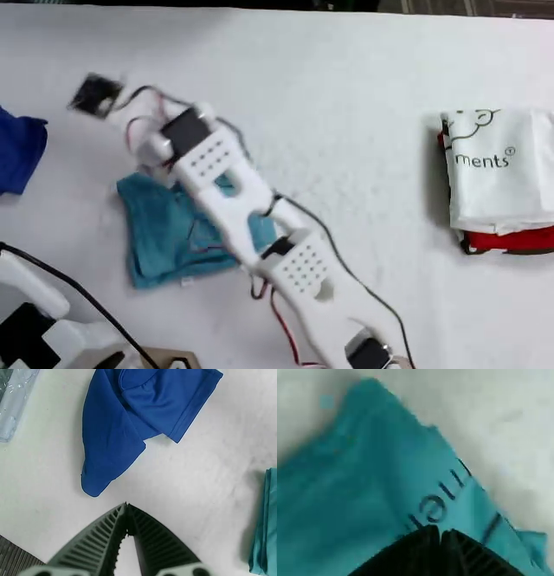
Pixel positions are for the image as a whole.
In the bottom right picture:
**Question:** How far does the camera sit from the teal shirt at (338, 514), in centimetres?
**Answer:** 19.7 centimetres, roughly.

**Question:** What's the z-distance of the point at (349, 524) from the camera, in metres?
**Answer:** Somewhere near 0.197 metres.

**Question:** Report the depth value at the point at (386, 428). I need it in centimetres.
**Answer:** Around 19.2 centimetres.

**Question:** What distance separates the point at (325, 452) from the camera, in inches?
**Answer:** Approximately 7.8 inches.

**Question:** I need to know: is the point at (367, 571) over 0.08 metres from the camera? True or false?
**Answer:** True

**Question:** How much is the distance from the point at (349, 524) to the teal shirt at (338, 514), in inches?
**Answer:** About 0.3 inches, straight-line.

